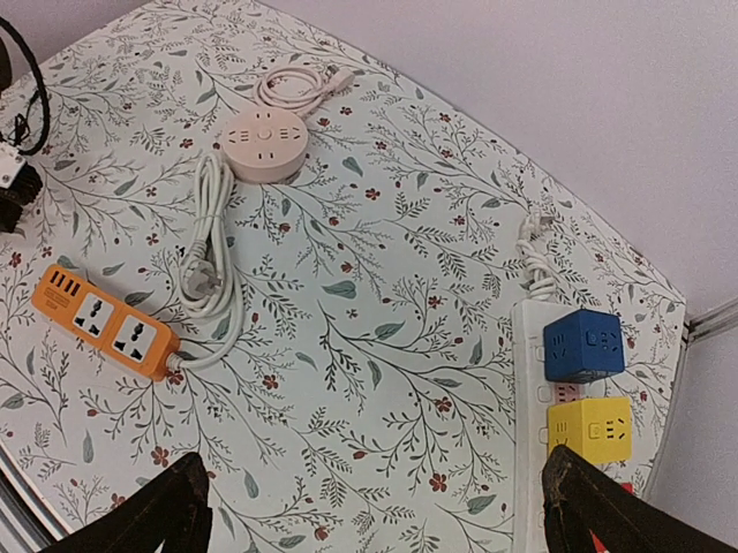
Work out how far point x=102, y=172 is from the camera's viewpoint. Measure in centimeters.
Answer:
Roughly 38.2 cm
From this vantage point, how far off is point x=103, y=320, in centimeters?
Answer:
Roughly 29.0 cm
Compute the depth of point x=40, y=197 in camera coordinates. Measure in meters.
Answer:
Roughly 0.350 m
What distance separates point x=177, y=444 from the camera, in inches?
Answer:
Roughly 11.4 in
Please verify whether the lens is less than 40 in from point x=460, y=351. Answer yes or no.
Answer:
Yes
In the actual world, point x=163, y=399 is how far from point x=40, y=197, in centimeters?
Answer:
Roughly 29.6 cm
